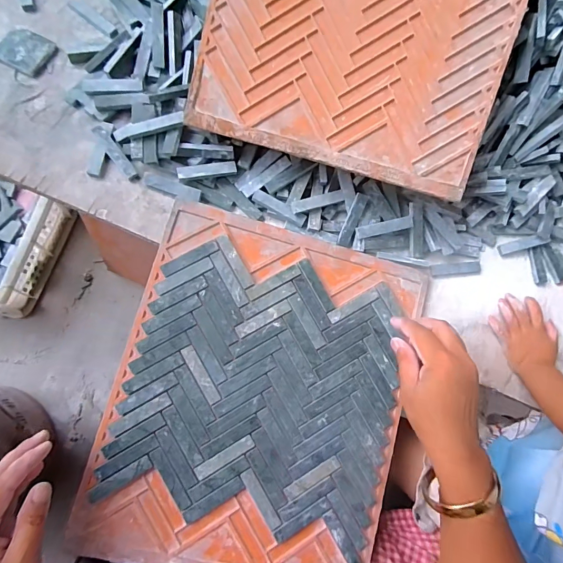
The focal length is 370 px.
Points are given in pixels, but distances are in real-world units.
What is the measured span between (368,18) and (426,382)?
35.1cm

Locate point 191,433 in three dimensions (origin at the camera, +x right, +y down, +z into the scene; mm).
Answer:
(-91, 154, 371)

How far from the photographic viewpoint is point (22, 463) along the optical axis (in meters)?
0.293

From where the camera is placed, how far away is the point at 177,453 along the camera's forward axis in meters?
0.365

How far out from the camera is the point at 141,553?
0.346 meters

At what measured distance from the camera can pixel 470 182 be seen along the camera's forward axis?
1.419ft

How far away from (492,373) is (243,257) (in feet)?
1.043

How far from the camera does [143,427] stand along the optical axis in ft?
1.194

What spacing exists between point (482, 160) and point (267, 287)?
0.302 metres

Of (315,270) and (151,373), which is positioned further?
(315,270)

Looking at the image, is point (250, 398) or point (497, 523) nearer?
point (497, 523)

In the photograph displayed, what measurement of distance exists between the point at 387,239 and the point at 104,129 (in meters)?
0.334

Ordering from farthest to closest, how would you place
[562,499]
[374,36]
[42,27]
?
[42,27], [374,36], [562,499]

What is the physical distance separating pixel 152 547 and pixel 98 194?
0.361 m

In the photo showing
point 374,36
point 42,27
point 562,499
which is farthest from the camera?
point 42,27

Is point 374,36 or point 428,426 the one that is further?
point 374,36

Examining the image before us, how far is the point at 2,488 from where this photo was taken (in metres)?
0.278

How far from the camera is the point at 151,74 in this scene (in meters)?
0.430

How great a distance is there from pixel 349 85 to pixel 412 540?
20.28 inches

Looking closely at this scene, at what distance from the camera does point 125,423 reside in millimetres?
362

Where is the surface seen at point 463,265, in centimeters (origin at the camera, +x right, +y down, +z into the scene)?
(22.4, -1.9, 45.0)

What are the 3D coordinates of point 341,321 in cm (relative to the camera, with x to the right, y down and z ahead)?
(6.6, 4.5, 40.7)

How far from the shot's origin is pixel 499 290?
1.466 feet
